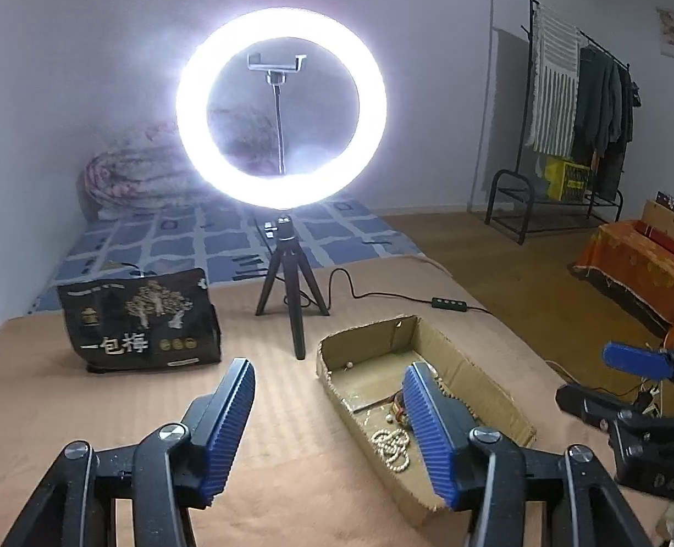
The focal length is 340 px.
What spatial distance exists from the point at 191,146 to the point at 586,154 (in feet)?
8.371

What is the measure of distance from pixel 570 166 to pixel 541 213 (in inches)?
21.58

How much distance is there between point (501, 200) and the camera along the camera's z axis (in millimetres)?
2227

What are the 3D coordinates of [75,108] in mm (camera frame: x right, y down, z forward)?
(-906, -588, 812)

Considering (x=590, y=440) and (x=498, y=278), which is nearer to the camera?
(x=590, y=440)

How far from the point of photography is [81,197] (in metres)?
0.914

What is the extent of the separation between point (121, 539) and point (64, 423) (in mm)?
197

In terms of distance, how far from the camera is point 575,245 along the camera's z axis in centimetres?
181.9

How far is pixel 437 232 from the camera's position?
1821 mm

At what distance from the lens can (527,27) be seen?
5.261ft

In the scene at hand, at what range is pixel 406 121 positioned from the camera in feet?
5.721

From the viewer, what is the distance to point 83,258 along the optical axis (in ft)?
2.490

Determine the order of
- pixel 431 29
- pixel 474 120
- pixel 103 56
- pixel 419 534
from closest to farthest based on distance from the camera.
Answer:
1. pixel 419 534
2. pixel 103 56
3. pixel 431 29
4. pixel 474 120

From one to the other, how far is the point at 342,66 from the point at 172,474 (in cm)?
42.2

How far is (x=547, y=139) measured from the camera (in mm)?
1634

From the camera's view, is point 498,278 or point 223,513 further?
point 498,278

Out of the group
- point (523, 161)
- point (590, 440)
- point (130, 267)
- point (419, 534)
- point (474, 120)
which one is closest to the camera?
point (419, 534)

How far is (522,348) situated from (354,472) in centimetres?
37.3

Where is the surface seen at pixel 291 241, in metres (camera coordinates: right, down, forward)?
(-0.063, -0.045, 0.470)

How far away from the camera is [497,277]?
141.9 cm

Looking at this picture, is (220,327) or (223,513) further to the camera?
(220,327)

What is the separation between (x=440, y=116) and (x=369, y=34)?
64.6 cm

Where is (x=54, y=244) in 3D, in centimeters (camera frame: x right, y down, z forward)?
(-80.4, -8.9, 71.6)
